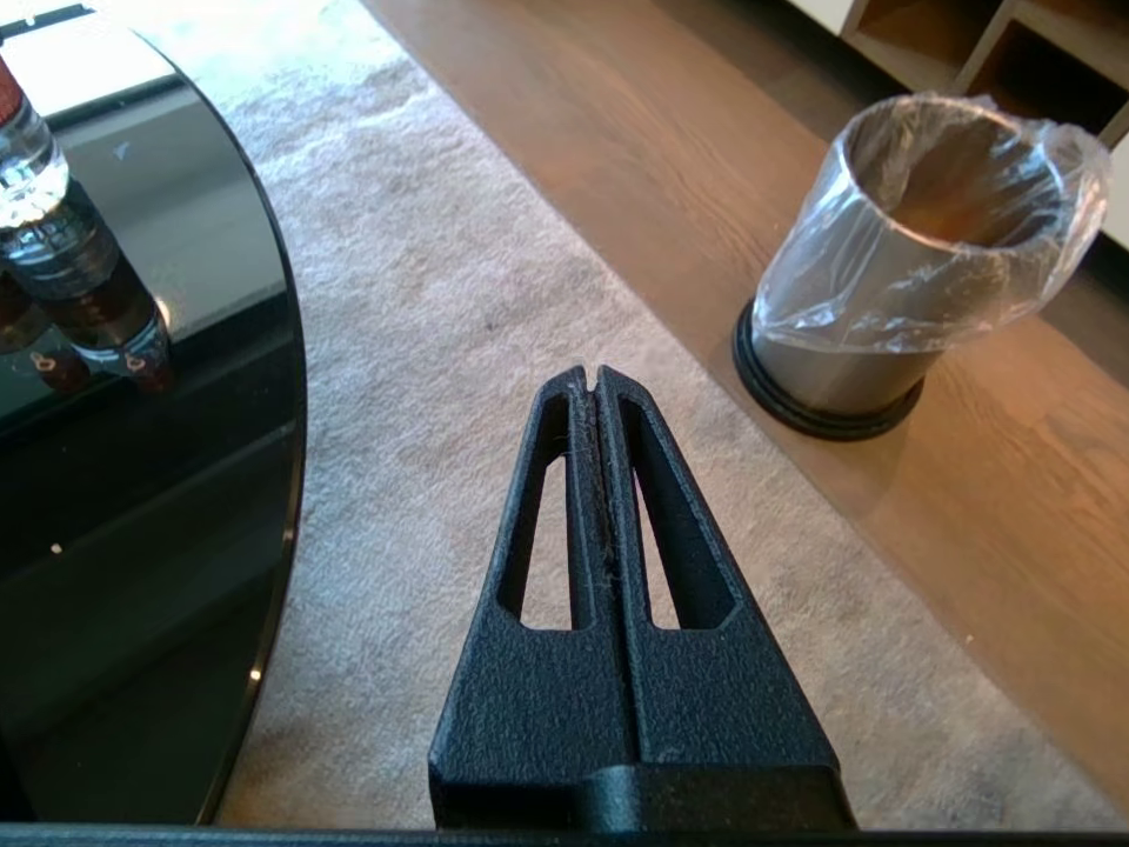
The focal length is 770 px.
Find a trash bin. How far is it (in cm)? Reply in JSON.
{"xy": [900, 253], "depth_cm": 63.6}
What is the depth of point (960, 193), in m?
0.746
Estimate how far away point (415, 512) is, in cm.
82.0
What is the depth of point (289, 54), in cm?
116.8
